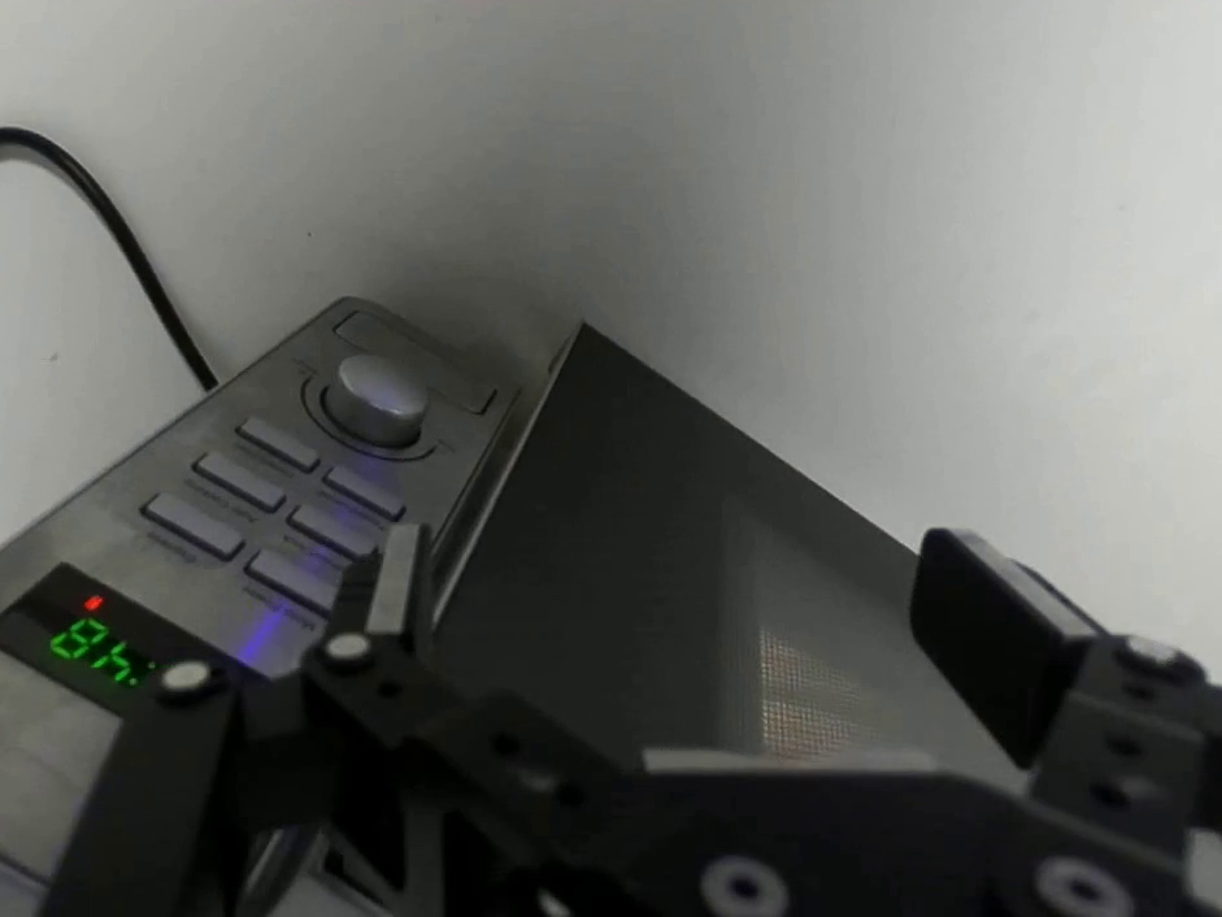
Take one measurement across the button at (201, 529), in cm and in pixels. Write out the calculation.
Actual span ≈ 2.2 cm
Opposite edges: (151, 501), (236, 549)
Span in the image = √((236 - 151)² + (549 - 501)²) = 98 px
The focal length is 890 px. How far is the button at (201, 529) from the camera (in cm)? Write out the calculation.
Distance from the camera = focal length · actual span / span in the image = 890 · 2.2 / 98 = 20.0 cm
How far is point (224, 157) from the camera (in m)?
0.35
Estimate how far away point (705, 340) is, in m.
0.33
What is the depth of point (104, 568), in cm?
18.5
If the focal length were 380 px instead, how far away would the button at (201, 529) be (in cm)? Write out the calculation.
Distance from the camera = focal length · actual span / span in the image = 380 · 2.2 / 98 = 8.5 cm
